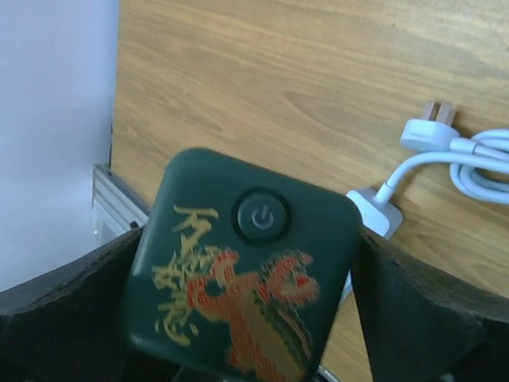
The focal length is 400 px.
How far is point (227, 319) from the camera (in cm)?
10.5
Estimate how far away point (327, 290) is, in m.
0.107
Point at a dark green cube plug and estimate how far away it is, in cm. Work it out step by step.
Position in the image: (247, 247)
Opposite edges: (141, 239), (337, 305)
Size in pixels = sqrt((337 - 141)**2 + (305 - 239)**2) = 207 px
Actual size ~ 5.6 cm
Depth = focal length * actual size / size in pixels = 400 * 5.6 / 207 = 10.8 cm
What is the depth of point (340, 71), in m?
0.340
